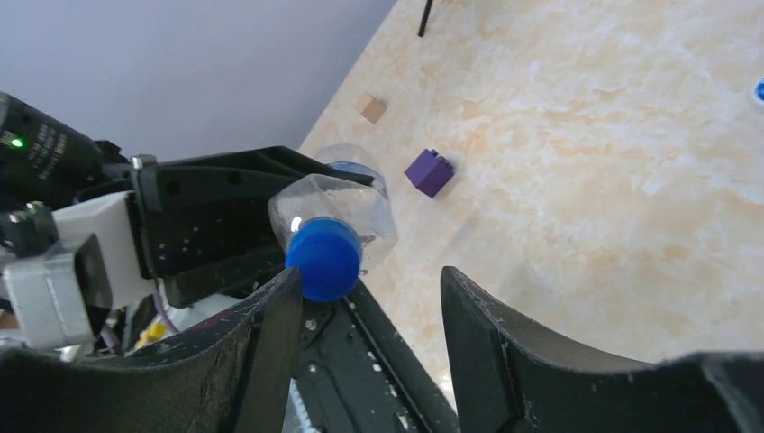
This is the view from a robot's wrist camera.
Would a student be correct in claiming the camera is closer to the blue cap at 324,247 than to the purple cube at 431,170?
yes
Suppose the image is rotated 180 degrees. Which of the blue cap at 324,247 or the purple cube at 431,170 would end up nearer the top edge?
the blue cap
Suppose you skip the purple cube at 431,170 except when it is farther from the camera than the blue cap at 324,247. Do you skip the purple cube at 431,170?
no
